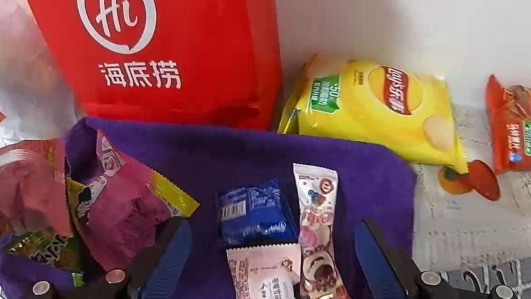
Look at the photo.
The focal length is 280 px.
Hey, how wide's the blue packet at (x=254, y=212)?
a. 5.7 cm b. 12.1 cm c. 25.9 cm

a. 5.7 cm

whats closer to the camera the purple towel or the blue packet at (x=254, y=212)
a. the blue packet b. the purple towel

a. the blue packet

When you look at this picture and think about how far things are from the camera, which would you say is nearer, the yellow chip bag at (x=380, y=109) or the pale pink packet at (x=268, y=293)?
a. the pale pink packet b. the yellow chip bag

a. the pale pink packet

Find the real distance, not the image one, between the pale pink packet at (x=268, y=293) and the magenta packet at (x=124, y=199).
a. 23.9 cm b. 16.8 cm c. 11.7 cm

c. 11.7 cm

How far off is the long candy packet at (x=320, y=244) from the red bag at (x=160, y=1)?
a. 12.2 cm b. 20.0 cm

b. 20.0 cm

